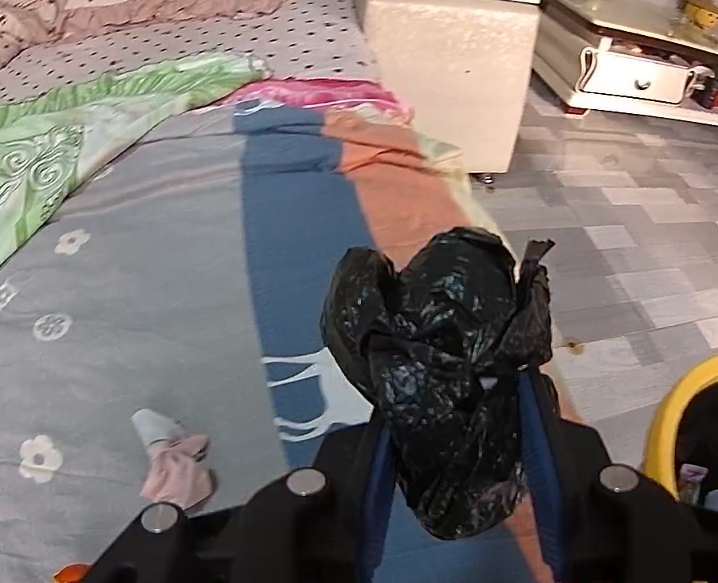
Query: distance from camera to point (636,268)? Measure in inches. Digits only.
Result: 47.9
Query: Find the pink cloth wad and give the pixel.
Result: (176,463)
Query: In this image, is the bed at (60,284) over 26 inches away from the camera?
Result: No
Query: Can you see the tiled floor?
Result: Yes
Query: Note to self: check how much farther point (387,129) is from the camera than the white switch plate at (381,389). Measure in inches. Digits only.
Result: Not in this picture
